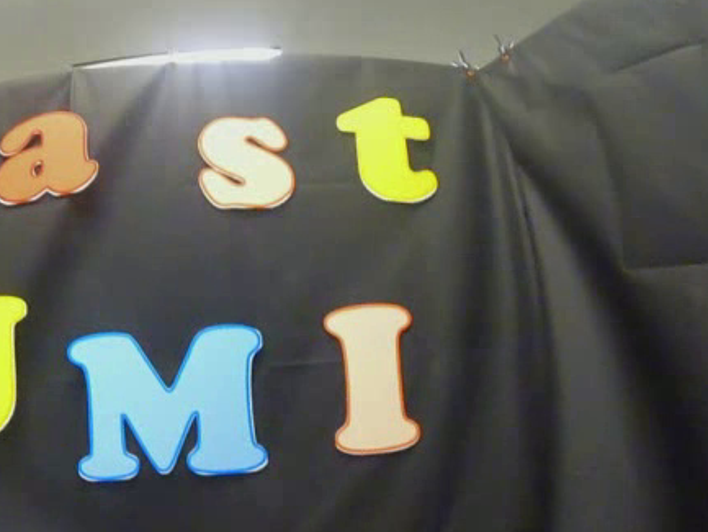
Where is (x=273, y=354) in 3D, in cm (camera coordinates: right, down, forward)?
(-13.9, 17.4, 88.8)

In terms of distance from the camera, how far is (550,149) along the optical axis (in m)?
0.993

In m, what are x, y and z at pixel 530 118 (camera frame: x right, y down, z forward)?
(0.401, -0.369, 1.045)

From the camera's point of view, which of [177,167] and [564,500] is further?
[177,167]

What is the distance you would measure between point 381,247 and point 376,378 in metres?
0.279

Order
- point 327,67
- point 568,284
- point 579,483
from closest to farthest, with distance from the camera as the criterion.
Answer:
point 579,483 < point 568,284 < point 327,67

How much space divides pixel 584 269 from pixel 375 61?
0.696 m

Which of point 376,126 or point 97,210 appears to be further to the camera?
point 376,126

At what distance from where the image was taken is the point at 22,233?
83.3cm

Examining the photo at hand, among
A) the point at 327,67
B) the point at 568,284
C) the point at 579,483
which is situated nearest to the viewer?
the point at 579,483

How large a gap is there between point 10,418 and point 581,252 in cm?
108.3

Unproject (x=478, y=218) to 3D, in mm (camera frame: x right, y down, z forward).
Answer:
(266, -122, 1086)

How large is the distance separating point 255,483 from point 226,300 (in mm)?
368

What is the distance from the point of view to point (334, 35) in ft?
8.493

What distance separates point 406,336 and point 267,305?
0.263 m

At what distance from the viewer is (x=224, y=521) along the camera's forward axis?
2.532 feet

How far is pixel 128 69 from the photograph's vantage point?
3.323 ft

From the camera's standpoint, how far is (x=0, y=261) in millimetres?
805

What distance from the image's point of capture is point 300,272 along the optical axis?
950 mm

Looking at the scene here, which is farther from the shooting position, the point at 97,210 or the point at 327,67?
the point at 327,67

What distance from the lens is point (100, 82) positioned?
98.4cm

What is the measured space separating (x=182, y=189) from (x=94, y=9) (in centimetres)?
183.5

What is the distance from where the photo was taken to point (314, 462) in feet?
2.773
